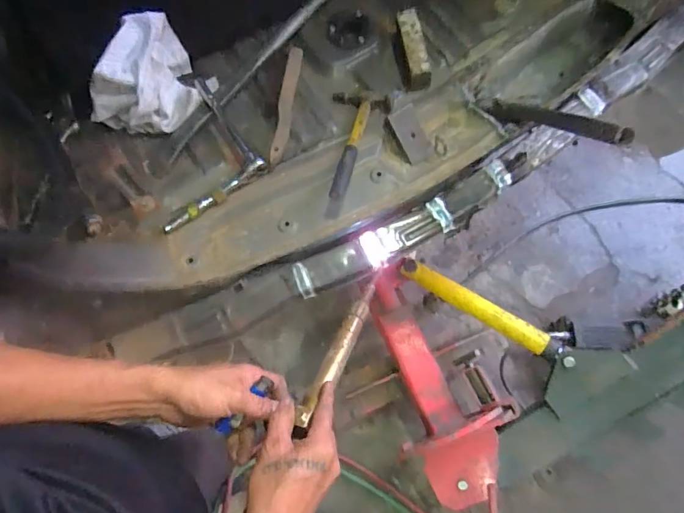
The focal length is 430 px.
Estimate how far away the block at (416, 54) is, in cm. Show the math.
Endpoints: (406, 8), (421, 89)
True span ≈ 15.3 cm
Span in the image = sqrt((421 - 406)^2 + (89 - 8)^2) = 82 px
Distance = focal length * true span / span in the image = 430 * 15.3 / 82 = 80.2 cm
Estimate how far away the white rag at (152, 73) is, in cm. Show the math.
Endpoints: (146, 11), (146, 134)
True span ≈ 21.4 cm
Span in the image = 134 - 11 = 123 px
Distance = focal length * true span / span in the image = 430 * 21.4 / 123 = 74.8 cm
